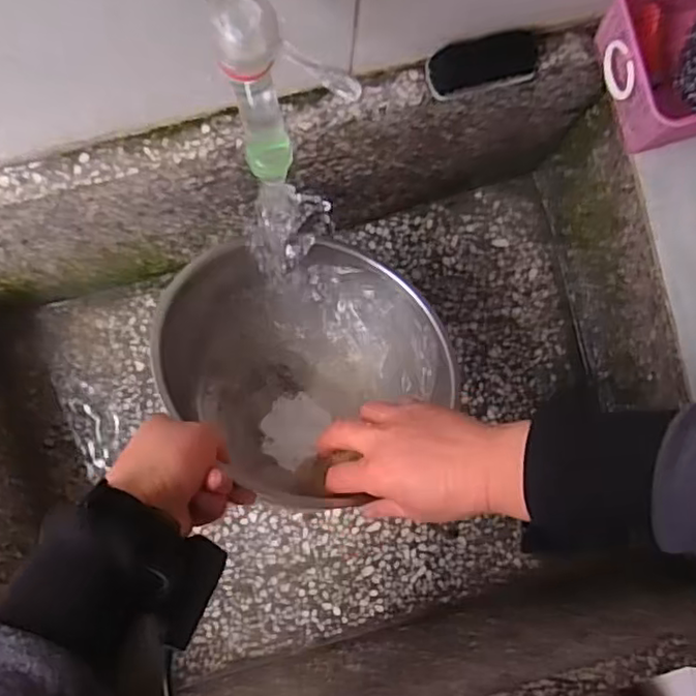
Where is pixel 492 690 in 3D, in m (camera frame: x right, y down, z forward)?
(0.112, 0.263, 0.472)

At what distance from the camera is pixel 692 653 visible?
0.465m

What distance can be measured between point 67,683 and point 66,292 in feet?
1.457

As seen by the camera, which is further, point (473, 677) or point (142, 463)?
point (473, 677)

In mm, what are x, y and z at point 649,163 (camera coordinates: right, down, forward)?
(225, -133, 515)

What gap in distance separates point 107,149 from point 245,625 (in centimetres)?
45.2

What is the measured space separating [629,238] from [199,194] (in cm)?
36.5

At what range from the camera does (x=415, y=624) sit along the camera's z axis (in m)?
0.652

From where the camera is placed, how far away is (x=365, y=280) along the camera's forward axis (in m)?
0.580

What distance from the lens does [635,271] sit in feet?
1.940

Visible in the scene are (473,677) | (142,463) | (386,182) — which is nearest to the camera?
(142,463)

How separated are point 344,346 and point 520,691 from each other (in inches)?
12.18

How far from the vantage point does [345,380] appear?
0.562 m

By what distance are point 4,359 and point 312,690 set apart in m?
0.454

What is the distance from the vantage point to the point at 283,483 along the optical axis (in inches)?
20.18

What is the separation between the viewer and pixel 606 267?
63.1 centimetres

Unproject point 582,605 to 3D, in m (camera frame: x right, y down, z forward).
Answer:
(0.220, 0.241, 0.583)

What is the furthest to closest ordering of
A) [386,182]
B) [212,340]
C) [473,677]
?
[386,182] → [212,340] → [473,677]

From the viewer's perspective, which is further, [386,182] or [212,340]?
[386,182]

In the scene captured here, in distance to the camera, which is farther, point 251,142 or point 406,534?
point 406,534

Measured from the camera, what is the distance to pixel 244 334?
0.573 meters

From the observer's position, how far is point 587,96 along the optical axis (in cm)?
58.5

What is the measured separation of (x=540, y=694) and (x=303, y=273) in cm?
39.0
